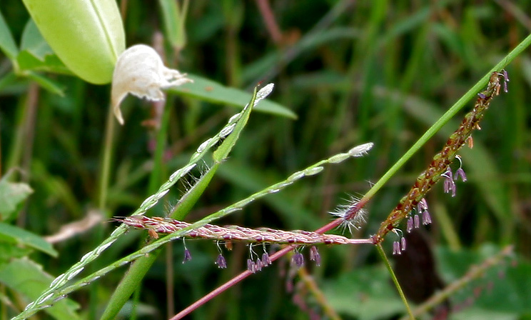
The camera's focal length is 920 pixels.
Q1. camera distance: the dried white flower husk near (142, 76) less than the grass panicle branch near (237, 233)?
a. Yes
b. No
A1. b

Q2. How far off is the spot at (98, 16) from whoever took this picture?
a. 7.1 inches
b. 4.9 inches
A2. a

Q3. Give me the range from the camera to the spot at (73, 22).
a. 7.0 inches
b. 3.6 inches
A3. a

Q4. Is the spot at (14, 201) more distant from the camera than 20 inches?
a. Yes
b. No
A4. b

